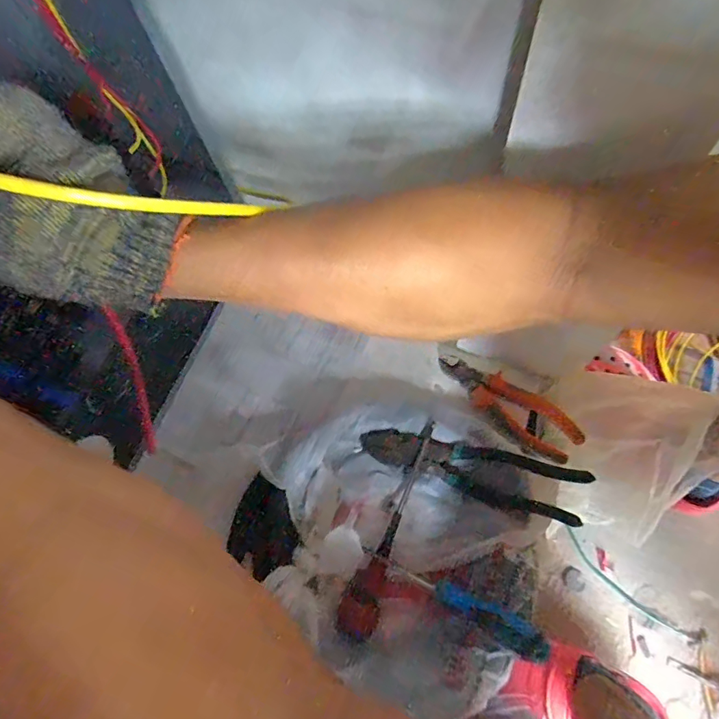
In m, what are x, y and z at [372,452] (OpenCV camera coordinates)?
(0.015, 0.107, 0.514)

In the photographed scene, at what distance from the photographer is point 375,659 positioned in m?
0.43

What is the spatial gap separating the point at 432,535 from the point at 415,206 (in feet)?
1.23

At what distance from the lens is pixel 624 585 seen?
58.7 centimetres

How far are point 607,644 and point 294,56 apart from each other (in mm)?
728

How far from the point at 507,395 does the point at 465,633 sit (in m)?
0.26

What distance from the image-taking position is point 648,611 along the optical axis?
0.58 meters

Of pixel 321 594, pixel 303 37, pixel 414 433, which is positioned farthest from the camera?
pixel 414 433

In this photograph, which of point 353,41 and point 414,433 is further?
point 414,433

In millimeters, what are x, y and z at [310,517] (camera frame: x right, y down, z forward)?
(-53, 171, 488)

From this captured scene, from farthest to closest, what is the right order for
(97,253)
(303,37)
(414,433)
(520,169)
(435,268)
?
(414,433) → (303,37) → (520,169) → (435,268) → (97,253)

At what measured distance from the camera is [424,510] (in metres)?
0.49

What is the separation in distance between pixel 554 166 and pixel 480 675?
0.44 metres

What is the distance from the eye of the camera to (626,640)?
56.7 cm

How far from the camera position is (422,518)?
0.49m

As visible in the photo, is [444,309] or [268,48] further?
[268,48]

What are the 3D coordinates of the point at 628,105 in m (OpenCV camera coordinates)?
(0.147, -0.139, 0.246)

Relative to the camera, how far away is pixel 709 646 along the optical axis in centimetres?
55.8

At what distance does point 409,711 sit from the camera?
40.4cm

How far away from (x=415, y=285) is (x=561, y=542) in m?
0.52

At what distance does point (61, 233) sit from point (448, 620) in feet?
1.48

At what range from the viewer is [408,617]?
44.4 centimetres

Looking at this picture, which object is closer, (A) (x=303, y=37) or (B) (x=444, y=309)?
(B) (x=444, y=309)
